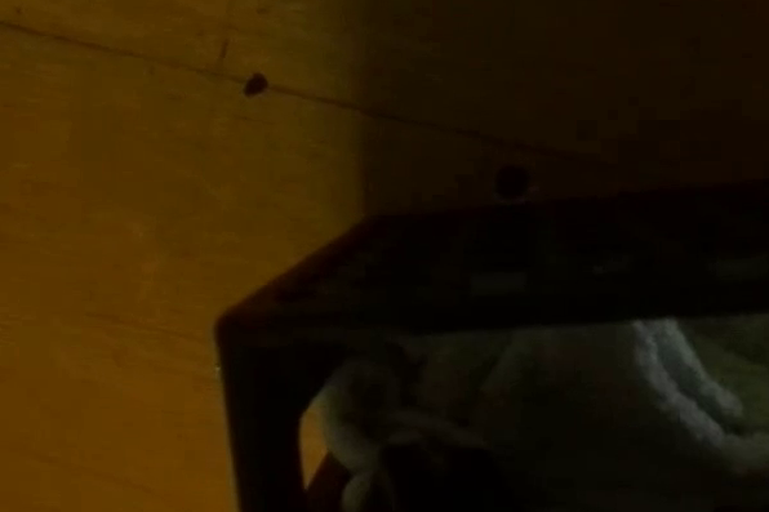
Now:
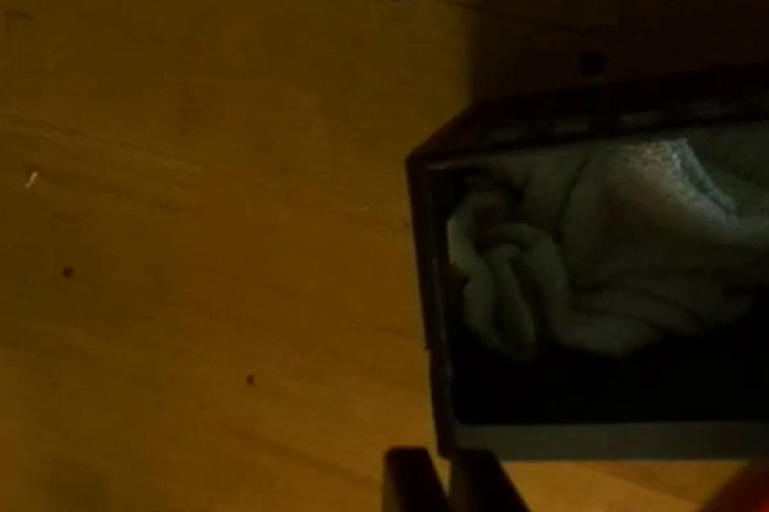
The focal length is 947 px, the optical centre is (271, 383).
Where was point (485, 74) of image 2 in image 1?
[371, 193]
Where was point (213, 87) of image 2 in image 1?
[11, 207]
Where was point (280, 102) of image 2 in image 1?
[101, 228]
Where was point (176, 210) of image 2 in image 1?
out of view
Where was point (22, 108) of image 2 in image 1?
out of view
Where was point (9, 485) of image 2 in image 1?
out of view
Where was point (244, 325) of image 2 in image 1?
out of view
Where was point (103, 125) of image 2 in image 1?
out of view
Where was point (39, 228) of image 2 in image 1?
out of view
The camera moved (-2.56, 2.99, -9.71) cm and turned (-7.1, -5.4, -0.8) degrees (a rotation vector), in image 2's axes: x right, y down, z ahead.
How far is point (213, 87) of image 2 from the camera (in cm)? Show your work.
Match in image 1: (11, 207)
Lens distortion: small
Corrected for the turn = (11, 207) rotated by (7.1, 5.4, 0.8) degrees = (102, 84)
Parallax in x = 102 − 213 = -111 px
Pixels from centre = 102 − 271 = -169 px
Depth = (focal length × move right − pixels from centre × move ahead) / parallax = (947 × (-2.56) − (-169) × (-9.71)) / (-111) = (-2424.32 − 1640.99) / (-111) = -4065.31 / (-111) = 36.6 cm
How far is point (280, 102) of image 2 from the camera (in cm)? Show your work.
Match in image 1: (101, 228)
Lens distortion: small
Corrected for the turn = (101, 228) rotated by (7.1, 5.4, 0.8) degrees = (191, 105)
Parallax in x = 191 − 280 = -89 px
Pixels from centre = 191 − 271 = -80 px
Depth = (focal length × move right − pixels from centre × move ahead) / parallax = (947 × (-2.56) − (-80) × (-9.71)) / (-89) = (-2424.32 − 776.8) / (-89) = -3201.12 / (-89) = 36.0 cm
